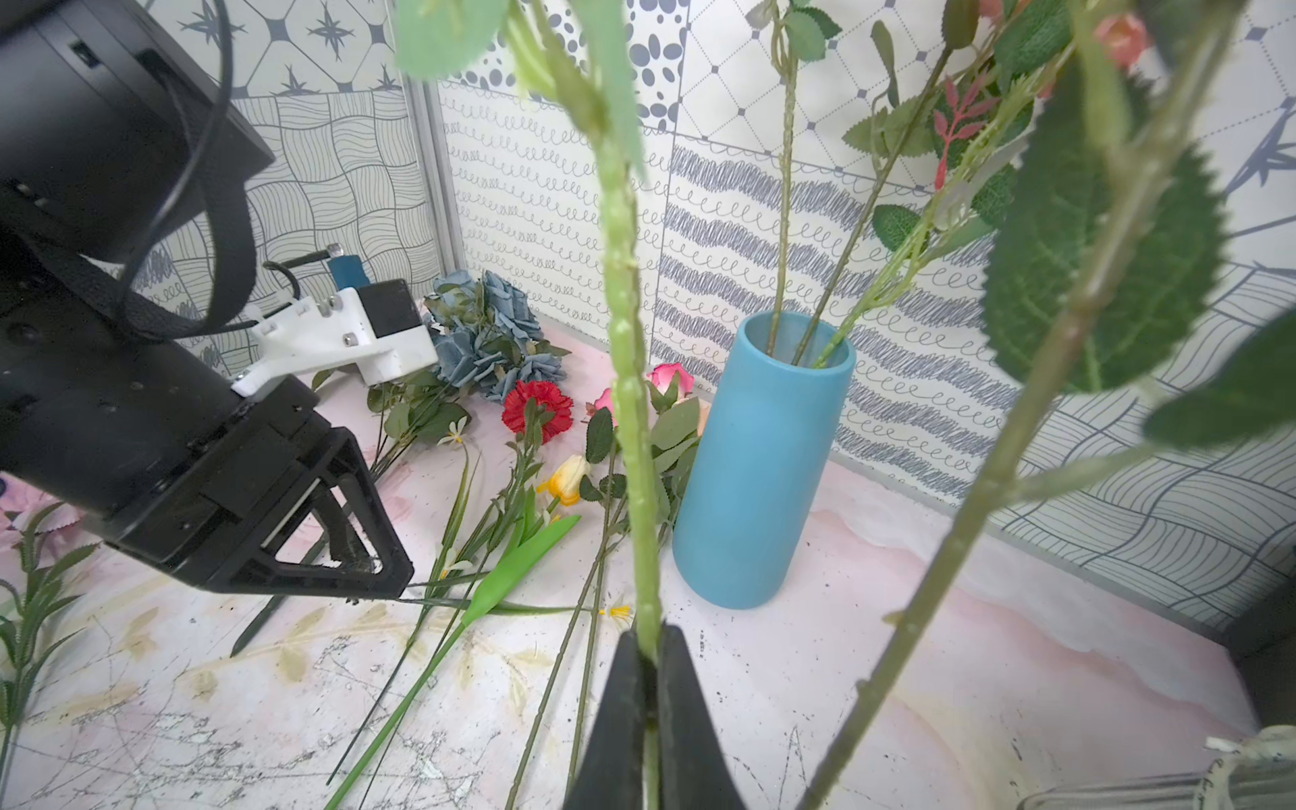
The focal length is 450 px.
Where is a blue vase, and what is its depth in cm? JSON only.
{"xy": [776, 412], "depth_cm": 26.1}
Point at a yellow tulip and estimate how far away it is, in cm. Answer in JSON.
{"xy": [564, 482], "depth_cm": 40.7}
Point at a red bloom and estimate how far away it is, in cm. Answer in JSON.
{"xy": [542, 392], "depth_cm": 46.2}
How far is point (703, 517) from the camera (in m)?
0.331
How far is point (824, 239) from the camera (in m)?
0.446
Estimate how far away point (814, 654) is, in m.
0.351
